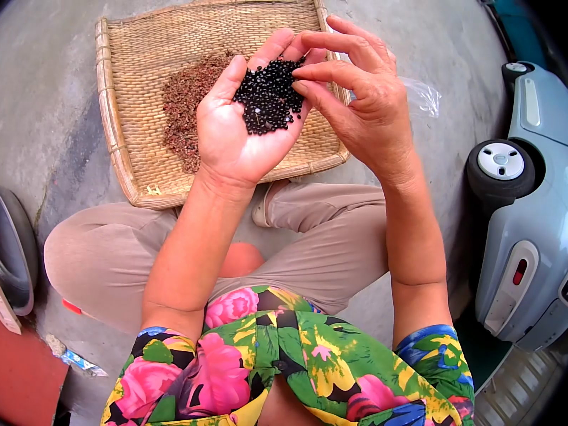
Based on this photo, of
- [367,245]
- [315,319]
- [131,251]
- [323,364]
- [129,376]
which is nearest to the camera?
[129,376]

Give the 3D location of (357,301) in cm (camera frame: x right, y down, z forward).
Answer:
(36.6, 42.8, 96.8)

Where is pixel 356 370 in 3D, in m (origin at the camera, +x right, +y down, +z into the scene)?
(0.078, 0.156, 0.170)

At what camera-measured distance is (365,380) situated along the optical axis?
6.15 inches

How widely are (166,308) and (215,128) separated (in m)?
0.212

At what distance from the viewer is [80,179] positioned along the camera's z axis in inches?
17.04

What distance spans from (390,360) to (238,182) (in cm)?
23.6

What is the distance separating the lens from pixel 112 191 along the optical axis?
1.559 ft

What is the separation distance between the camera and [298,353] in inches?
7.50

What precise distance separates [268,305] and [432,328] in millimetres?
241

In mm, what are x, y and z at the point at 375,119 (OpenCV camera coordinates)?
(63, -64, 131)

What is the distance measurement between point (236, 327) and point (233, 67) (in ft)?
0.885

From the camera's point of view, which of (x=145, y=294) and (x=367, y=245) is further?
(x=367, y=245)

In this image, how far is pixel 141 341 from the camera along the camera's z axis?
0.163 metres

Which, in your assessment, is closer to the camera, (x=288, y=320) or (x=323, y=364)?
(x=323, y=364)

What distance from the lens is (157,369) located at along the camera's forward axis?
0.135 metres

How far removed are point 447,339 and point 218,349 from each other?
0.254 m

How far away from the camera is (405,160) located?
150 millimetres

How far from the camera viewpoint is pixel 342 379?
0.156m

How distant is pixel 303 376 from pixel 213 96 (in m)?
0.255

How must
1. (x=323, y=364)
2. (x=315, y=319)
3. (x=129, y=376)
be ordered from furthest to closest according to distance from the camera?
(x=315, y=319), (x=323, y=364), (x=129, y=376)

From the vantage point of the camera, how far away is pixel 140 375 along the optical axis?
122mm

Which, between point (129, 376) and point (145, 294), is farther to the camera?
point (145, 294)
